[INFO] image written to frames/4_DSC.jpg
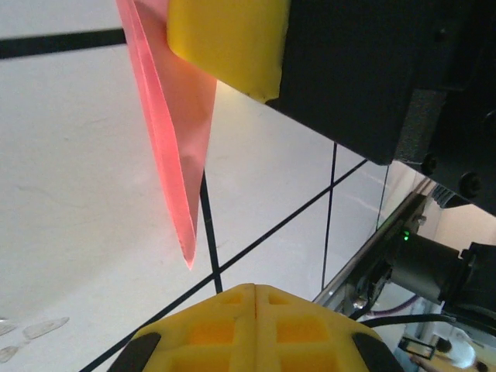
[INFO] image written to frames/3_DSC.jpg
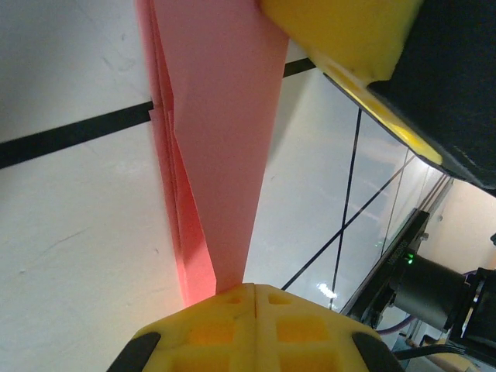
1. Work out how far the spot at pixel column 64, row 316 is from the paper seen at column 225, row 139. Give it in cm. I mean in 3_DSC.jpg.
Approx. 5.4 cm.
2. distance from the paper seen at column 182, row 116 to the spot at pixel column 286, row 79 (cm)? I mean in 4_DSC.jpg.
Approx. 4.1 cm.
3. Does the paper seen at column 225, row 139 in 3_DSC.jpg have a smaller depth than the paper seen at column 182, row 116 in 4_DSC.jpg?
Yes.
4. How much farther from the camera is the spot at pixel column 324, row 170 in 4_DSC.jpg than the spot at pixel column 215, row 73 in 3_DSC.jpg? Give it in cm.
11.7 cm.
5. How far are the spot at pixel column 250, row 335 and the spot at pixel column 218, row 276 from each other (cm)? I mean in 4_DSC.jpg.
Approx. 8.2 cm.
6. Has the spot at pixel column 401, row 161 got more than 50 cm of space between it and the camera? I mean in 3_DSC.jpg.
No.
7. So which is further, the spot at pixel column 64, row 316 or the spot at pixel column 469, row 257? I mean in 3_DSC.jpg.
The spot at pixel column 469, row 257.
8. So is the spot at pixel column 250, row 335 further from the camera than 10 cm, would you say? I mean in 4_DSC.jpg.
No.
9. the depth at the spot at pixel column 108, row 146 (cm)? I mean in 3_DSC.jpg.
Approx. 6.1 cm.
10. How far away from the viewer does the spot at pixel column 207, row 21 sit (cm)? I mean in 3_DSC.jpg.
Approx. 6.5 cm.
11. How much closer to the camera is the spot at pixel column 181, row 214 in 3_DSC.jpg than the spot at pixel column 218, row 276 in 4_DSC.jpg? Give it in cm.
6.7 cm.
